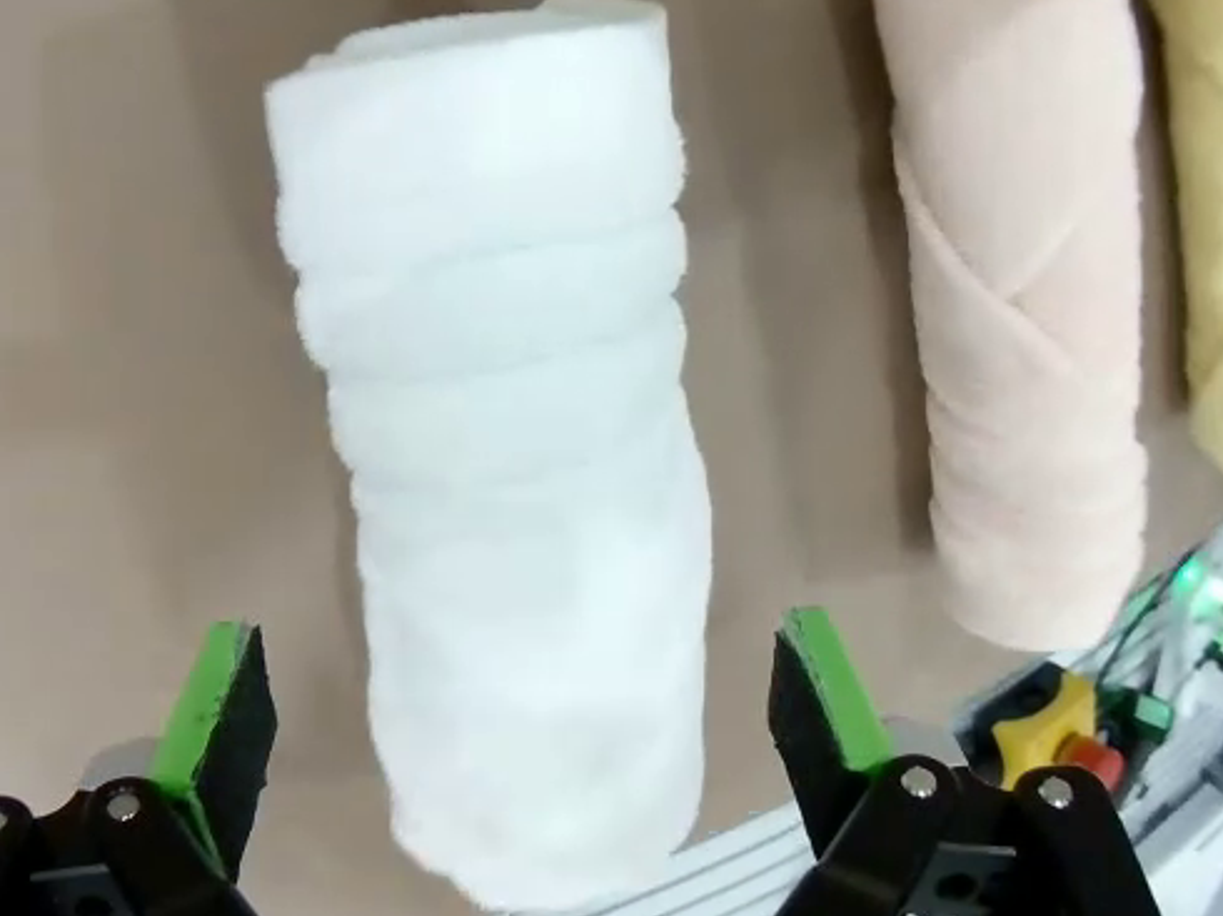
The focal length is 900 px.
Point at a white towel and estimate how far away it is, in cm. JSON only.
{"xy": [477, 165], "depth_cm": 15.2}
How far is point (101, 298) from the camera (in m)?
0.206
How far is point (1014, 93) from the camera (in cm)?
19.7
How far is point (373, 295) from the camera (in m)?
0.161
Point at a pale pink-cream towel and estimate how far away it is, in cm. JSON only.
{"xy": [1012, 46], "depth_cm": 19.3}
